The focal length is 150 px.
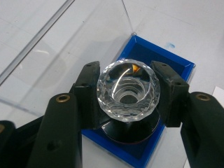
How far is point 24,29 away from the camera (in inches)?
8.65

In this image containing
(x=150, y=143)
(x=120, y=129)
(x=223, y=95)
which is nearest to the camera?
(x=120, y=129)

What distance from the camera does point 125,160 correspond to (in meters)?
0.148

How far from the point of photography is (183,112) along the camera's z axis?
0.080 metres

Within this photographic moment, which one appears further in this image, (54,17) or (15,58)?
(54,17)

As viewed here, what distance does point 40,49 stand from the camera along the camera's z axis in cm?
20.9

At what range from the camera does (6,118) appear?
0.181m

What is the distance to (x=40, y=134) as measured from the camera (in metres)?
0.057

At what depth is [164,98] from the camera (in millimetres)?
87

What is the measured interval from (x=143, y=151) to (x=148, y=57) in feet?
0.346

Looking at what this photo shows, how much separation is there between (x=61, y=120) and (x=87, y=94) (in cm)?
2.1

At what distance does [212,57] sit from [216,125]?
17.3cm

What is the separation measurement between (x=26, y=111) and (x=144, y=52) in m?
0.158

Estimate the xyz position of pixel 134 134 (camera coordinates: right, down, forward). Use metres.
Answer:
(0.016, 0.036, 0.106)

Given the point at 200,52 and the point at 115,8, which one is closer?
the point at 200,52

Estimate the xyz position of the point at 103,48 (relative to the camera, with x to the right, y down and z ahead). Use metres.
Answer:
(-0.011, -0.047, 0.205)

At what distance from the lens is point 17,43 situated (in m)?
0.213
